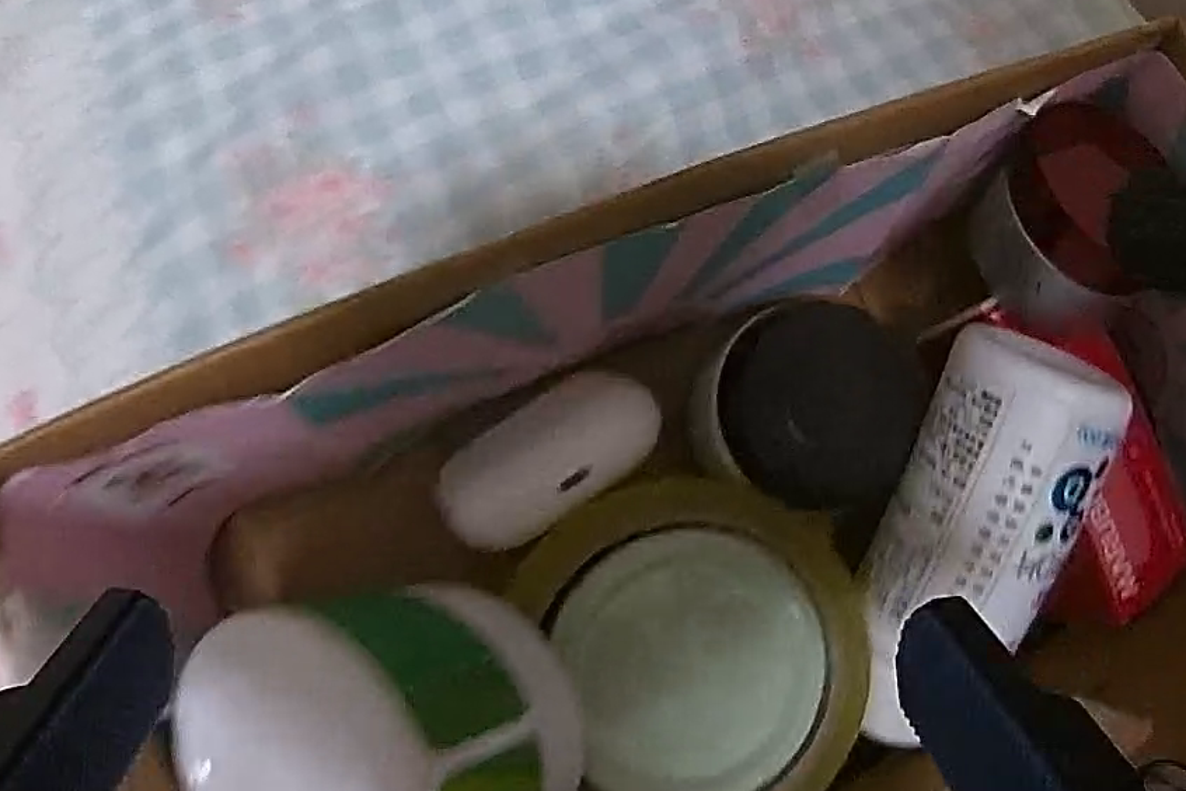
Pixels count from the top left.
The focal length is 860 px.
Query: Left or right: which direction should I push the dark-lidded jar at (813, 396) to widen its gap from the photo's centre line? Format: JSON
Result: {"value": "right"}
Query: If the tape roll and the white bottle at (1003, 480) were packed in a box in reverse order from how the photo shows them, which side would the white bottle at (1003, 480) be on, right or left? Format: JSON
Result: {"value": "left"}
Query: If I flick the red-lidded jar at (1059, 213) sideways toward whichever left-or-right border of the image is farthest, does it go right or left? Format: JSON
Result: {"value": "left"}
Query: Suppose the green-and-white jar at (372, 760) gets towed away from the dark-lidded jar at (813, 396). Which side of the green-and-white jar at (372, 760) is at the front, left or right? Format: JSON
Result: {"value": "left"}
Query: A person stands in front of the camera, facing it. Which of their hands, left or right, is nearer to the red-lidded jar at (1059, 213)? Format: JSON
Result: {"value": "left"}
Query: If you cut the photo vertically between the white bottle at (1003, 480) and the tape roll, would the tape roll be on the left-hand piece? Format: JSON
Result: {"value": "yes"}
